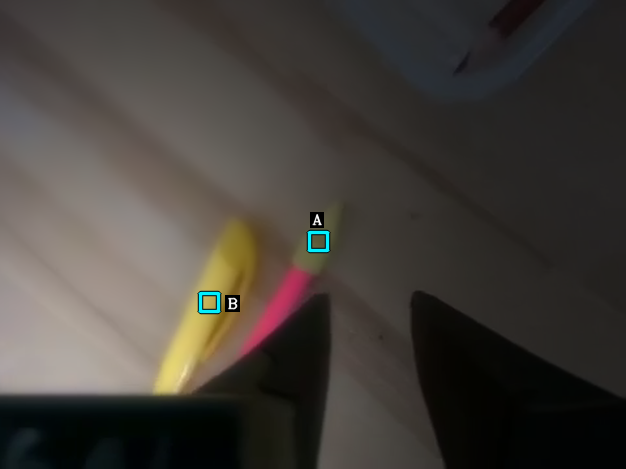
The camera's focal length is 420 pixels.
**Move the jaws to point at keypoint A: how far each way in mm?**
Left by 14 millimetres; up by 6 millimetres

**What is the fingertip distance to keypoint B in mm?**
Around 63 millimetres

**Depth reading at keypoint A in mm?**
Around 137 millimetres

